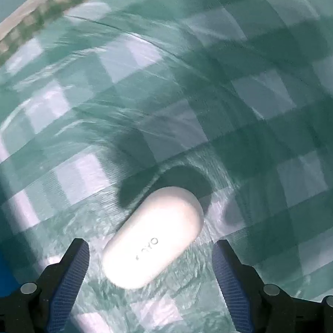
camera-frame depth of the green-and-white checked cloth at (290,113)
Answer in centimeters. It's roughly 11.8 centimeters from the lens.
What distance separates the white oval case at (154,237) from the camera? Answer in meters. 0.119 meters, roughly.
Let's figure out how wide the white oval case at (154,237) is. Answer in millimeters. I'd say 35 millimeters.
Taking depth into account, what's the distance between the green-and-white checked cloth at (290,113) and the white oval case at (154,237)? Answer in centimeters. I get 11.1 centimeters.
